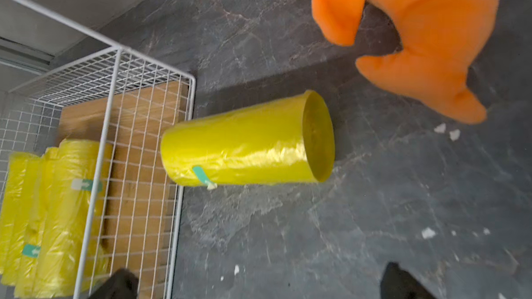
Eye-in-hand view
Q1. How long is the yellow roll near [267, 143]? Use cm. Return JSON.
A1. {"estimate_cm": 12.8}

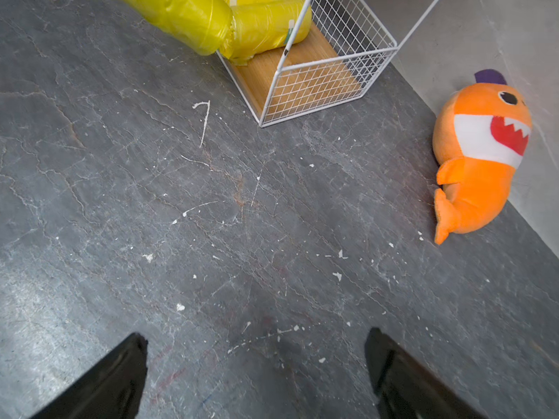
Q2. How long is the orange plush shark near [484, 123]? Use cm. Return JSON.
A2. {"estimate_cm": 23.1}

